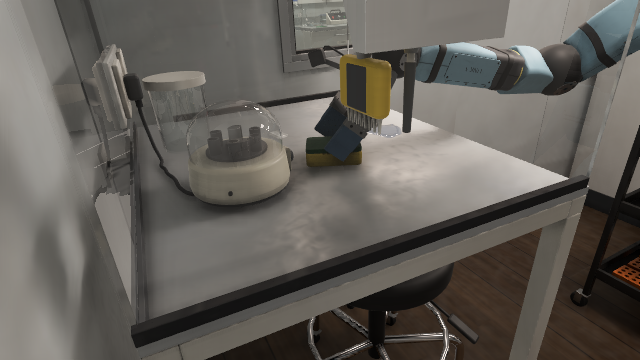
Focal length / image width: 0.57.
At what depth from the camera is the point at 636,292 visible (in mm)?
1200

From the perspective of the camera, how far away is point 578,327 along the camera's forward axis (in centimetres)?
130.8

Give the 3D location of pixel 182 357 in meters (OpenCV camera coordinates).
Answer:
(-0.126, 0.162, 0.340)

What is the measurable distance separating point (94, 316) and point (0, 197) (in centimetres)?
22.2

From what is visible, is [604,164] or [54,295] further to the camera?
[604,164]

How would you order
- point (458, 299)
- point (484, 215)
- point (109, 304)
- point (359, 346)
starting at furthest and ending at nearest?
1. point (458, 299)
2. point (359, 346)
3. point (109, 304)
4. point (484, 215)

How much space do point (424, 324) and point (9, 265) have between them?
133.5 cm

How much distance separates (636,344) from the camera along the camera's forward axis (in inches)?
48.64

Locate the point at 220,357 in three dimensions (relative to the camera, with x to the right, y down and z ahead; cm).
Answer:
(-33.9, 60.5, 126.6)

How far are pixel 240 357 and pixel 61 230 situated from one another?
1.033 m

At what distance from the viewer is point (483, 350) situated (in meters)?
1.242

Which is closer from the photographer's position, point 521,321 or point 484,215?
point 484,215

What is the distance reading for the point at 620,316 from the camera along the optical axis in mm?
1342

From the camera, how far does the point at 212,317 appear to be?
334 millimetres

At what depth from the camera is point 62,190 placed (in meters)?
0.436

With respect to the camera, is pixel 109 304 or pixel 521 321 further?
pixel 521 321

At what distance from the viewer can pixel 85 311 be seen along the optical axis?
39.7 cm

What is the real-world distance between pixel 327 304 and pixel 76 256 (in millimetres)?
288

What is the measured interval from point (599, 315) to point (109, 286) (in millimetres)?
1585

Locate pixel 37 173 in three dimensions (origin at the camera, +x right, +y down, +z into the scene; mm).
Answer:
(-273, -6, 360)

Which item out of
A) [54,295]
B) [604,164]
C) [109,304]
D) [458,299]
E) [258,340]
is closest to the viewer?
[54,295]

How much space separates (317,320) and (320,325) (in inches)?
5.87

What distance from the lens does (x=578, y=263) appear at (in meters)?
1.608
